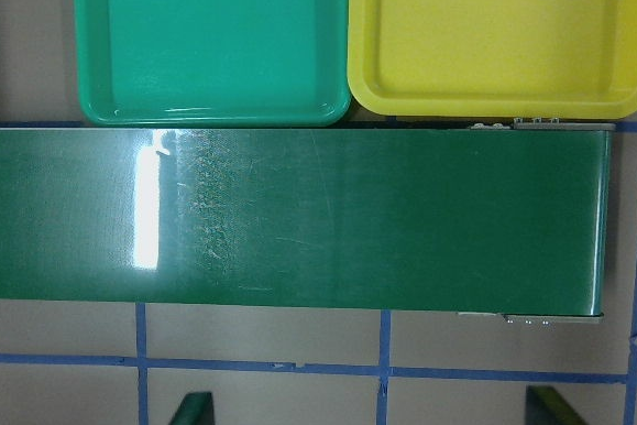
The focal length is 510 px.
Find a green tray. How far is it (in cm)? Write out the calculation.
Location: (222, 40)
Edge pixels: (77, 39), (346, 39)
Span in the image = 346 - 77 = 269 px
True span: about 24.7 cm
Depth = focal length * true span / span in the image = 510 * 24.7 / 269 = 46.8 cm
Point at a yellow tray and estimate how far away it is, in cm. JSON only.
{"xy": [460, 34], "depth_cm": 46.8}
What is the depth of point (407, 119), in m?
0.48
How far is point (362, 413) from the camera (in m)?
0.52
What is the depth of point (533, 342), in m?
0.49
